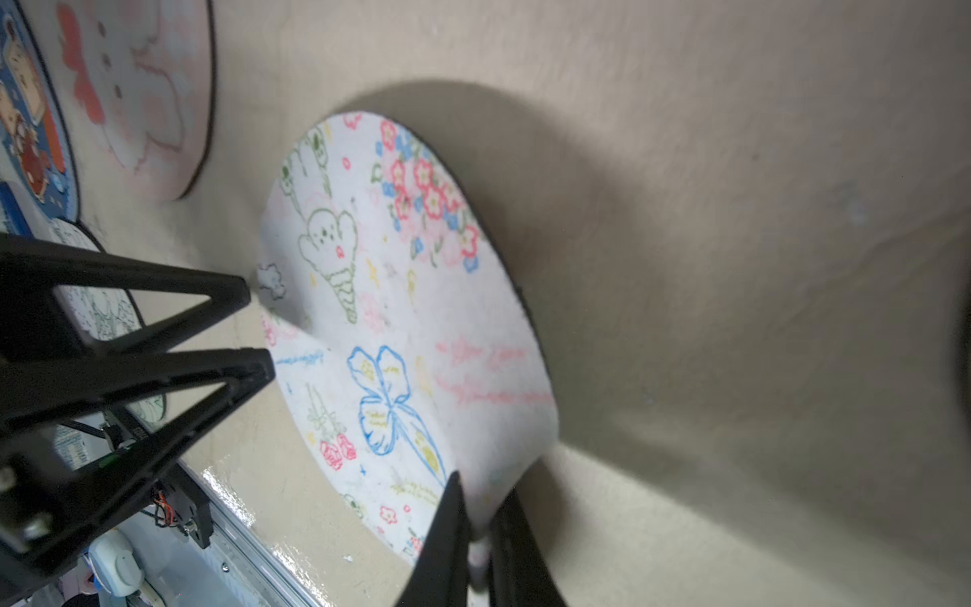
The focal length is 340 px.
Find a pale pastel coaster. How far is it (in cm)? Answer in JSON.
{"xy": [412, 378], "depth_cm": 11.9}
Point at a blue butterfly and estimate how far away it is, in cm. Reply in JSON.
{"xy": [389, 420], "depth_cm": 13.4}
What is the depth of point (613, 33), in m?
0.070
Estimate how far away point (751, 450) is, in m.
0.081
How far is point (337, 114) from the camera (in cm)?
10.9
